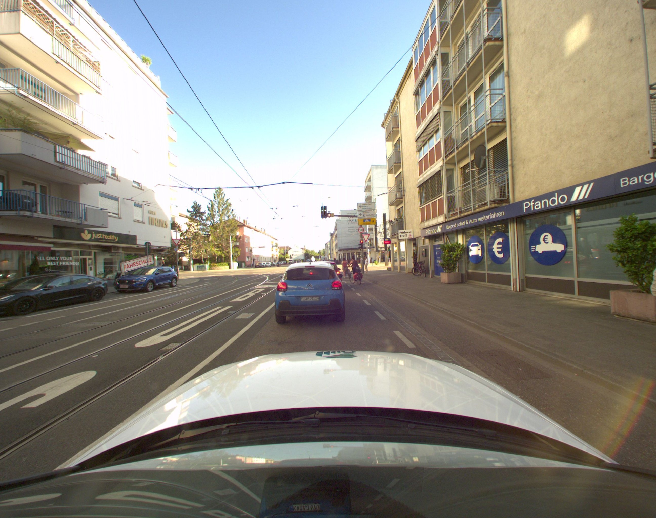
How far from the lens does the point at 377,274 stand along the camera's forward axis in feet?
66.7

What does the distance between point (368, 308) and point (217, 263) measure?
59117 millimetres

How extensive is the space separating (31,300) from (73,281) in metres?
1.86

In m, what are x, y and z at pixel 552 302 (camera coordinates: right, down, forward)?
(5.64, 1.13, 6.29)

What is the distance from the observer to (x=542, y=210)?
704cm

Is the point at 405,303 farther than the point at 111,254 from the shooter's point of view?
No

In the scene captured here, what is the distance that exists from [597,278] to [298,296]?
7.18 m

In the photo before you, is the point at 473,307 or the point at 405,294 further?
the point at 405,294

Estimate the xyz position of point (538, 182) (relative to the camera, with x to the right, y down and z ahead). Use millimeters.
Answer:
(6174, -2228, 7362)

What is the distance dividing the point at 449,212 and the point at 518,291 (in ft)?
15.3

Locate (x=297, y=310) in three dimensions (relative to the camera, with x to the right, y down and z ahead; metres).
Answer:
(-0.79, 1.17, 5.55)

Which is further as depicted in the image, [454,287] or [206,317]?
[454,287]

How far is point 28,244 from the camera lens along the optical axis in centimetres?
1176

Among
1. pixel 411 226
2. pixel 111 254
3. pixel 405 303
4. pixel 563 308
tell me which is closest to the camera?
pixel 563 308

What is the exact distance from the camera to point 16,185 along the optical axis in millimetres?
12973

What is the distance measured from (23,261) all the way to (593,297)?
23.7 metres

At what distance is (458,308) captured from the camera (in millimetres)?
6539

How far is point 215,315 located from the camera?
22.9 feet

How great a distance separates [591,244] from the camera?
6.17 metres

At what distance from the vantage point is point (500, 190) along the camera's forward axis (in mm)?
8676

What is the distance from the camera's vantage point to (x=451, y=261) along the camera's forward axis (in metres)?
11.2

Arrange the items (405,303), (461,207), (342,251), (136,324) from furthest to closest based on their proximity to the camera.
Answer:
(342,251) → (461,207) → (405,303) → (136,324)

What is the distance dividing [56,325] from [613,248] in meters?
12.9
